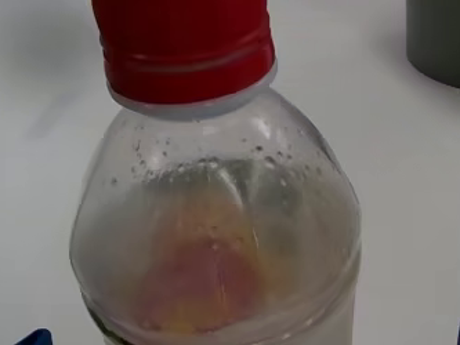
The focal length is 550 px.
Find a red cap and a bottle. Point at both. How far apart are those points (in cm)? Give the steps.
Red cap: at (192, 11), depth ≈ 8.3 cm
Bottle: at (216, 251), depth ≈ 9.9 cm
Difference in the image plane ≈ 3.9 cm
Depth difference = 9.9 - 8.3 = 1.6 cm
Total distance = sqrt(difference in the image plane^2 + depth difference^2) = sqrt(3.9^2 + 1.6^2) = 4.2 cm
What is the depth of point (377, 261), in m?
0.308
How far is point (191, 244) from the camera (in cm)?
9.8
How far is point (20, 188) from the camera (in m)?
0.380
